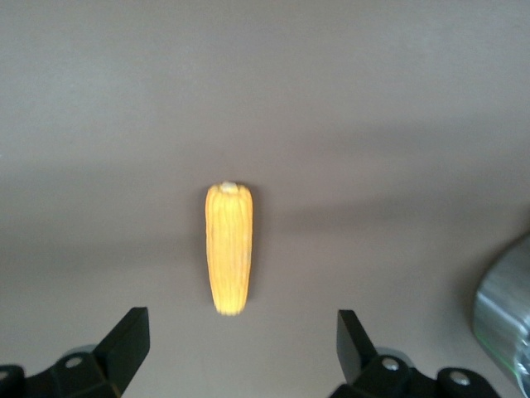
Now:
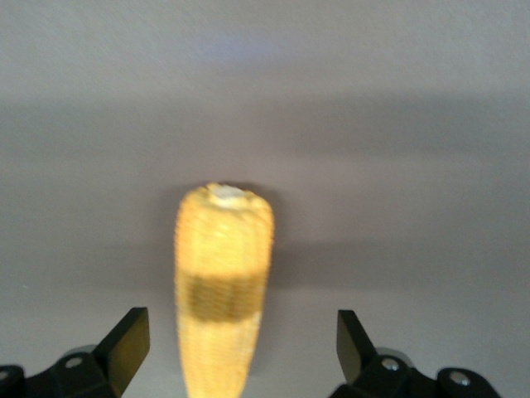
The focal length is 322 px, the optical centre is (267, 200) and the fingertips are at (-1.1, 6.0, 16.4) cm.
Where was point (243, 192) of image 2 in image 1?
[236, 184]
